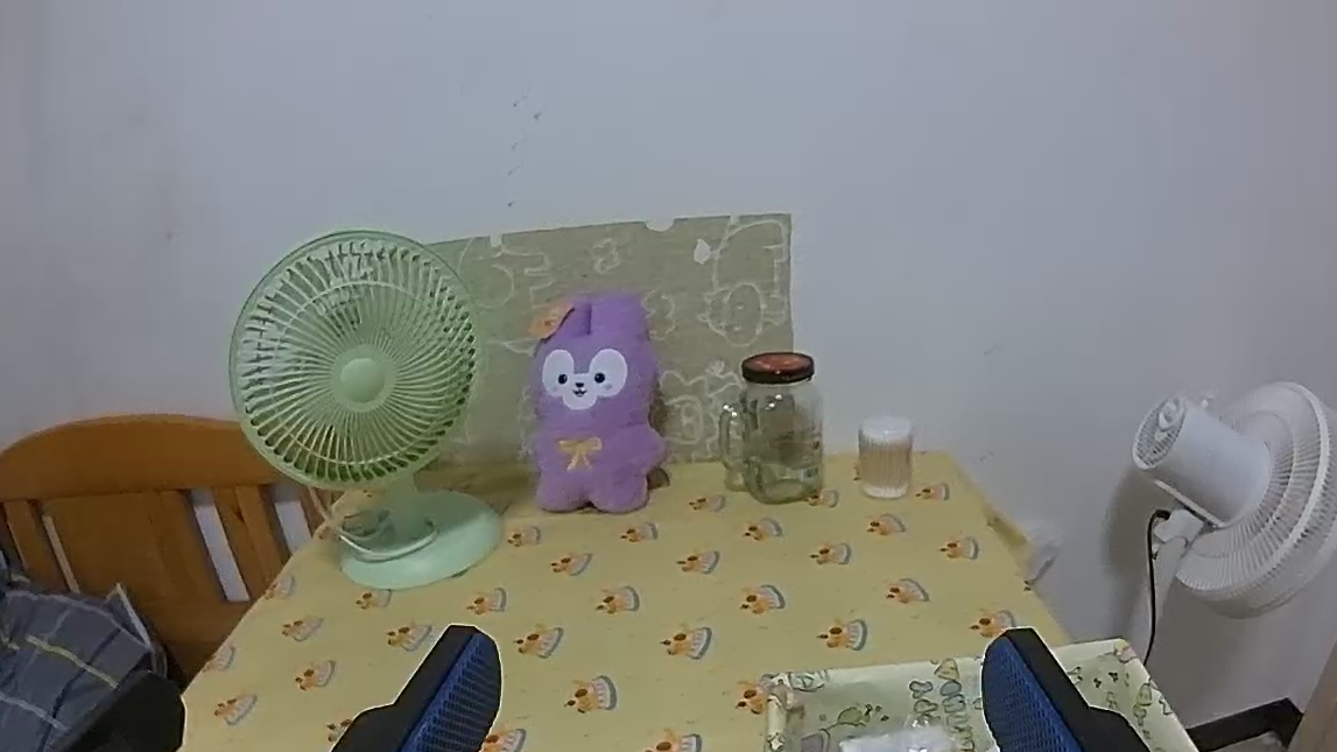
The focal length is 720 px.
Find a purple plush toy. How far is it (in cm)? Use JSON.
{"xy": [592, 386], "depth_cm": 70.0}
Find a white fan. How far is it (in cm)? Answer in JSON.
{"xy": [1259, 470], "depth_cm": 64.8}
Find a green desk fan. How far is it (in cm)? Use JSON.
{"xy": [352, 359], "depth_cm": 48.2}
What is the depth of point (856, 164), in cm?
71.3
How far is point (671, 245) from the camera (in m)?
0.739
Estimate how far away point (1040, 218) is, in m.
0.737
